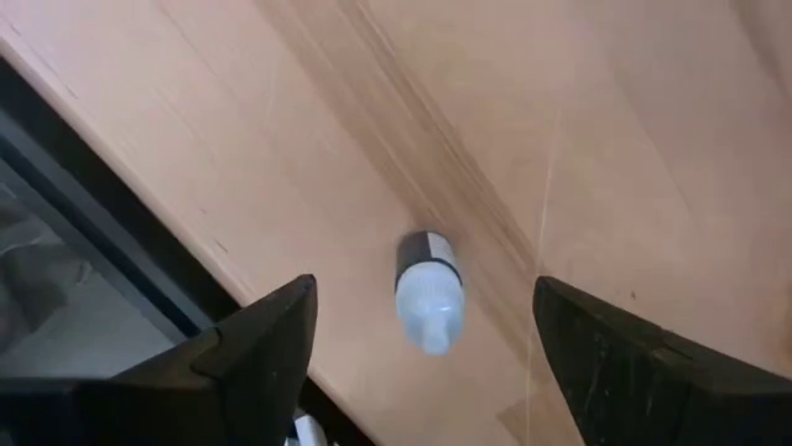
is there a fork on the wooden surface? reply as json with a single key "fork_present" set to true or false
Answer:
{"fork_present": false}
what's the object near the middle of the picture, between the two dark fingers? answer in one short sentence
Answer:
it's a small bottle with a nozzle-like cap.
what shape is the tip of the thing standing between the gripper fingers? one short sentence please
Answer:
it's a narrow, rounded nozzle shape.
